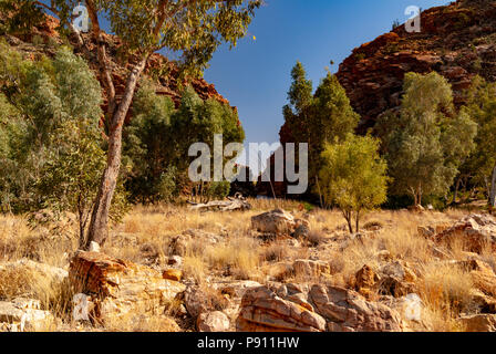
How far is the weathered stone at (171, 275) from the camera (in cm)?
409.8
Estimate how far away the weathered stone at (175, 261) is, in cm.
530.1
